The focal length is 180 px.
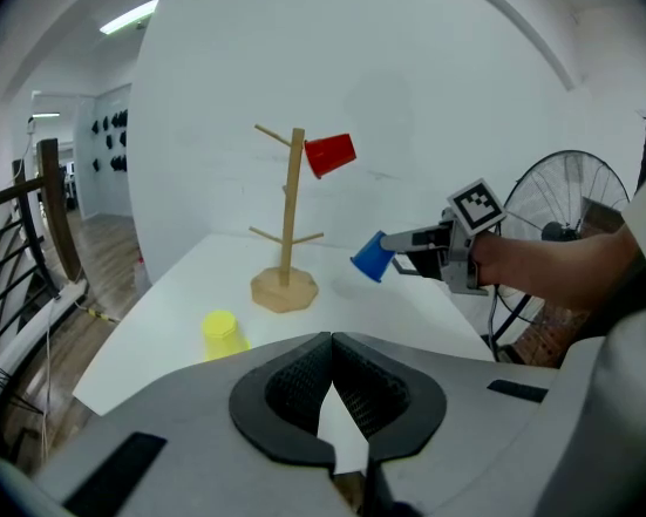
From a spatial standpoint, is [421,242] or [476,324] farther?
[476,324]

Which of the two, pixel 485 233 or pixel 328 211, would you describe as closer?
pixel 485 233

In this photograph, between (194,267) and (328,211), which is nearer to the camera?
(194,267)

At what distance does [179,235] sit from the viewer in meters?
0.599

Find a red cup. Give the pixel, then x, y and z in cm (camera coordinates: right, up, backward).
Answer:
[331,155], at (1.3, 16.7, -25.9)

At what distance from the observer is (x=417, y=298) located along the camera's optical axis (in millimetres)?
467

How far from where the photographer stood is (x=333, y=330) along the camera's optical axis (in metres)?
0.343

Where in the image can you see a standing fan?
(563, 199)

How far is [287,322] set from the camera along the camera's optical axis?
0.339m

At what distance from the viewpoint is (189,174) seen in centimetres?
49.5

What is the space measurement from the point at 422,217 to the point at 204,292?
0.753 meters

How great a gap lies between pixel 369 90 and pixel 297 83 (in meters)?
0.227

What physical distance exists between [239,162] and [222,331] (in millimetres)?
517

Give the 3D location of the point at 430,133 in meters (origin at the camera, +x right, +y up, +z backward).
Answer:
(0.377, 0.434, -0.473)

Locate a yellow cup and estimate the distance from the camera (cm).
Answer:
[223,330], 21.5 cm

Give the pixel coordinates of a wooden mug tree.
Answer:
(286, 246)

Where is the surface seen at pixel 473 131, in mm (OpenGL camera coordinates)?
(584, 483, -460)

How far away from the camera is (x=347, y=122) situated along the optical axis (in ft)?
1.507

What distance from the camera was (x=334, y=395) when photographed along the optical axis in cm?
23.0

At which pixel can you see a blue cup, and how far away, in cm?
(372, 256), 29.2 cm

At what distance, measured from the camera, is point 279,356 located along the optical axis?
3.10 inches

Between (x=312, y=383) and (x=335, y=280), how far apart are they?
40.3 cm
